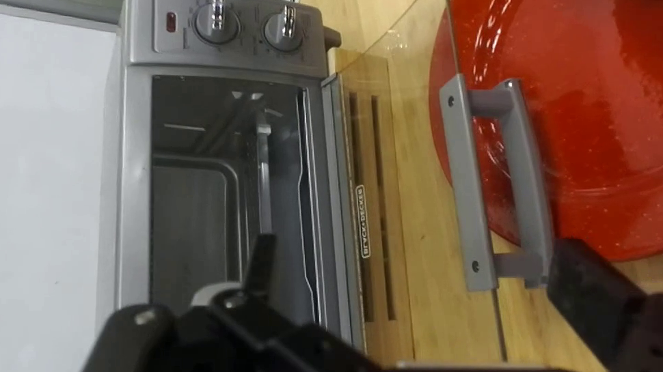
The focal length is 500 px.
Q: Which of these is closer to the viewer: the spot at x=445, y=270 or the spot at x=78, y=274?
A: The spot at x=445, y=270 is closer.
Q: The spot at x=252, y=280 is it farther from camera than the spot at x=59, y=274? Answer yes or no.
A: No
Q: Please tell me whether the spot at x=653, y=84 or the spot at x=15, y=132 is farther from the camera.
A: The spot at x=15, y=132 is farther.
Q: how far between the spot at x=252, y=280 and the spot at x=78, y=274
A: It comes to 29.8in.
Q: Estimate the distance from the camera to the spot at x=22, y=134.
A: Close to 31.9in.
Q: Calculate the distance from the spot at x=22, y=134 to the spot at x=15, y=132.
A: That's roughly 0.4in.
